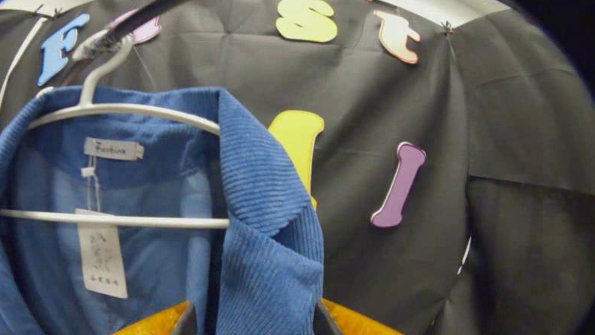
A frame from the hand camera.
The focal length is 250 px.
(1) depth from camera for the point at (340, 84)
Tell me briefly.
Solution: Around 0.676 metres.
(2) Where in the image can you see a paper tag? Not visible? Then just say "NOT_FOUND".
Solution: (101, 261)
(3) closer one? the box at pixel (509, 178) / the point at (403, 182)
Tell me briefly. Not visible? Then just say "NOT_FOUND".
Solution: NOT_FOUND
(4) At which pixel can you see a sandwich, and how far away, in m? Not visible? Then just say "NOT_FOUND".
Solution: NOT_FOUND
(5) Does the blue corduroy jacket at pixel (260, 273) sit beyond the 0.3 metres mark from the camera? Write 1 for yes and 0 for no. Not visible? Then just say "NOT_FOUND".
Solution: 0
